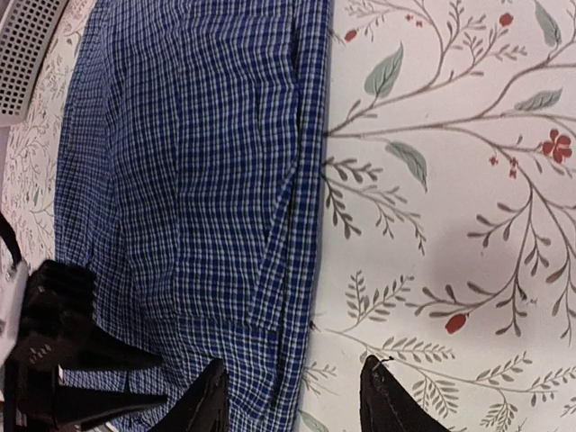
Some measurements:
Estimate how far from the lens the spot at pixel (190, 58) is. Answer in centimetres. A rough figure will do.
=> 17 centimetres.
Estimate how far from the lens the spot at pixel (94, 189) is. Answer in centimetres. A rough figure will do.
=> 23 centimetres.
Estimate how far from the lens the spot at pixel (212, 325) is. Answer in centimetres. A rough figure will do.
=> 16 centimetres.
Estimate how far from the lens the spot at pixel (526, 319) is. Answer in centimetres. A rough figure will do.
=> 10 centimetres.
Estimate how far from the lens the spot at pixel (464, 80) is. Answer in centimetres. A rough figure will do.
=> 12 centimetres.
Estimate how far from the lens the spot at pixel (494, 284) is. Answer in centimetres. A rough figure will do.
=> 11 centimetres.
